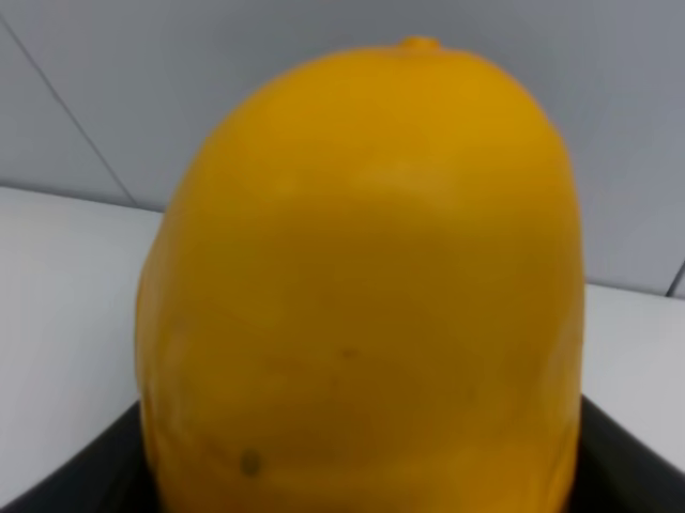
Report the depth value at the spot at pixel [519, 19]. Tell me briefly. Roughly 9.9 in.
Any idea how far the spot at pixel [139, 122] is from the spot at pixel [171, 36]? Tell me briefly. roughly 3.3 in
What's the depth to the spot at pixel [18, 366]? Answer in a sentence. The spot at pixel [18, 366] sits about 17.2 in away.
